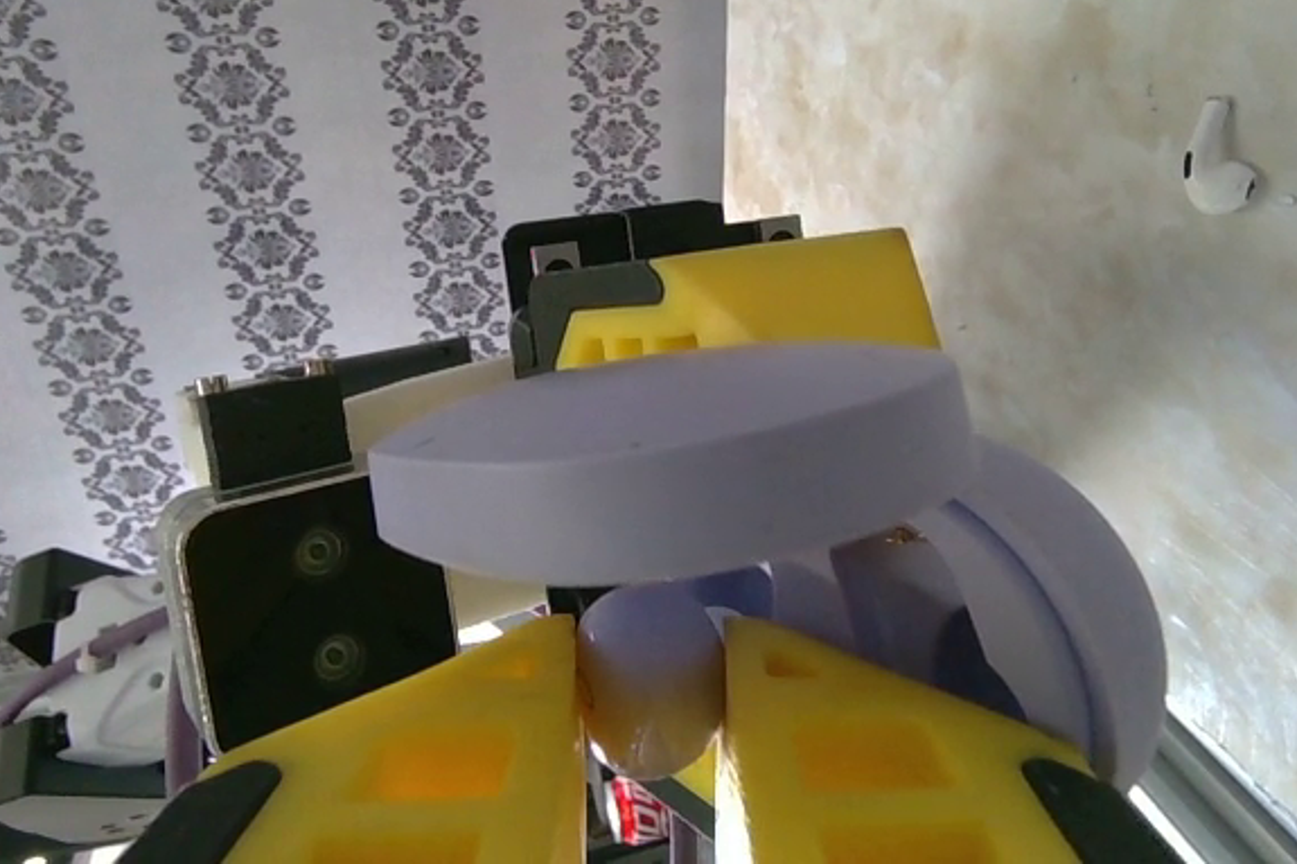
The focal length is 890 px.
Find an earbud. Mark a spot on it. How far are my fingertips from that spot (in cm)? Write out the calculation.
Where the fingertips would meet: at (649, 667), depth ≈ 9.3 cm
Earbud: at (1221, 186), depth ≈ 24.9 cm
Forward = object depth - fingertip depth = 24.9 - 9.3 = 15.6 cm
Right of the fingertips ≈ 16.3 cm
Down from the fingertips ≈ -7.7 cm
Straight-line distance = √(forward² + right² + down²) = √(15.6² + 16.3² + (-7.7)²) = 23.8 cm
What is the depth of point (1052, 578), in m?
0.07
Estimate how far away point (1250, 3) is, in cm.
24.2
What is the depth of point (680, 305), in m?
0.11
